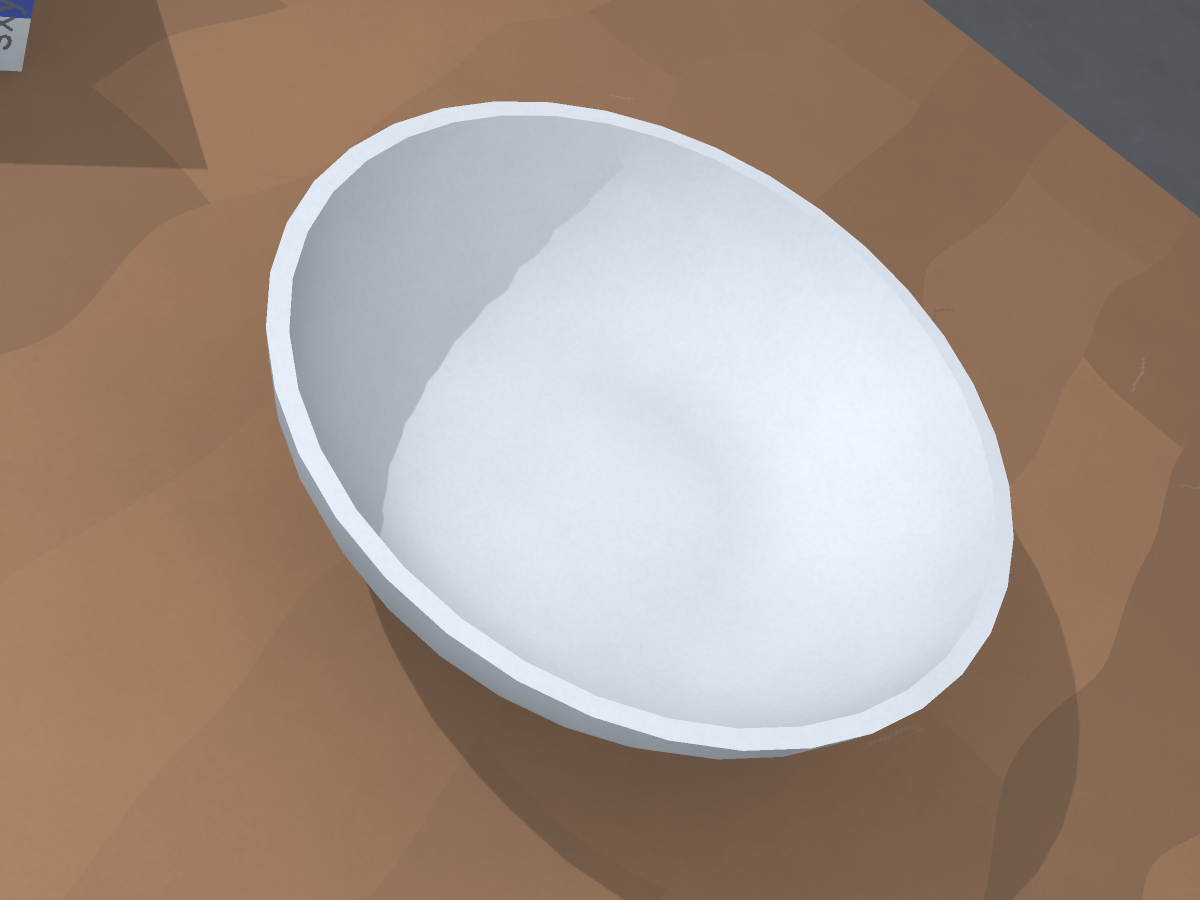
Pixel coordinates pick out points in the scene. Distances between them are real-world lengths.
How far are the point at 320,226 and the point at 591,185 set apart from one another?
55mm

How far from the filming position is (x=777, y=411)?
10.74 inches

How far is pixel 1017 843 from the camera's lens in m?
0.248

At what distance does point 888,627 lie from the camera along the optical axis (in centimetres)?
24.2

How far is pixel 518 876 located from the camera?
21.3 cm

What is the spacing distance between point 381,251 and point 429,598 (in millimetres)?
70

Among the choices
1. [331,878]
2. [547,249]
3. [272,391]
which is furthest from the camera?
[547,249]

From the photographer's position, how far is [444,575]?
230 mm

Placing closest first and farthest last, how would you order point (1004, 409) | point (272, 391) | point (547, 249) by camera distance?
point (272, 391) < point (547, 249) < point (1004, 409)

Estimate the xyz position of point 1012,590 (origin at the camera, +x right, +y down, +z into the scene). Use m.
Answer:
(0.069, 0.023, 0.281)

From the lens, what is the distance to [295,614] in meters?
0.224

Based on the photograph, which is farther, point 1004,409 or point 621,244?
point 1004,409

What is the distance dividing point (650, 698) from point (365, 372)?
6.2 cm

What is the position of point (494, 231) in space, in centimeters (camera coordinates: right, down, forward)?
(-1.7, -3.4, 26.4)

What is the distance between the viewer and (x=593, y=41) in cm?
32.8

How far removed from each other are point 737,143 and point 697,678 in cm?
12.9

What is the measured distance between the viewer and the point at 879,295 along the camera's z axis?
0.269 metres

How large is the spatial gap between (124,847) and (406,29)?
0.550ft

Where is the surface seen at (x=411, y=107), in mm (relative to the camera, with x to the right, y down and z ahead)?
(-33, -60, 295)

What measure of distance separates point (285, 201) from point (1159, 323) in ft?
0.600

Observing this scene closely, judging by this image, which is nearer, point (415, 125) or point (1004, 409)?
point (415, 125)

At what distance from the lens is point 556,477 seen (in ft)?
0.823

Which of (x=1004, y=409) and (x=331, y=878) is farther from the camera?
(x=1004, y=409)
